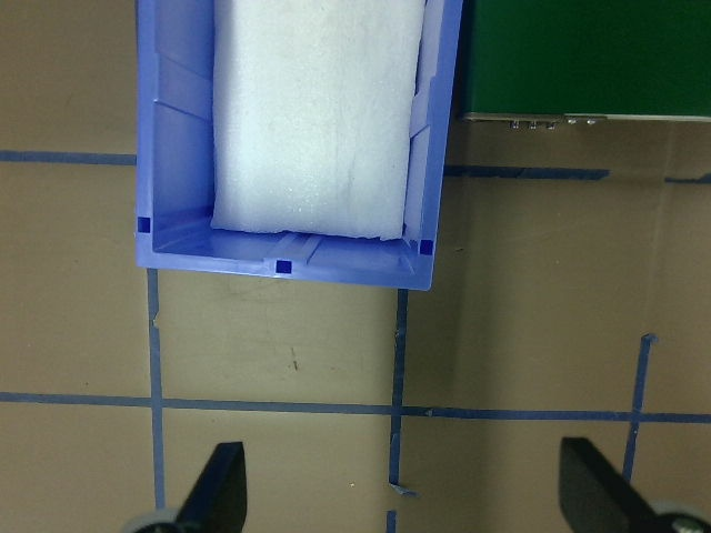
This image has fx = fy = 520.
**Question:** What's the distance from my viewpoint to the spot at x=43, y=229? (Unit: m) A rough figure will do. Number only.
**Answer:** 0.49

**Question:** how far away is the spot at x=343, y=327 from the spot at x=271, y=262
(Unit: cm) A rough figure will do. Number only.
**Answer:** 17

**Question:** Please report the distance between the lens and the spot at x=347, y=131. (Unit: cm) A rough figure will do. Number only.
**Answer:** 44

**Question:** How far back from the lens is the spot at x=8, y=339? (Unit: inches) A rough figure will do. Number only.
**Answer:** 20

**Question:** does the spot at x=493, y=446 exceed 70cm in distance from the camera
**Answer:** No

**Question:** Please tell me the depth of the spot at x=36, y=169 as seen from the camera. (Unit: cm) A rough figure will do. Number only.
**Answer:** 48

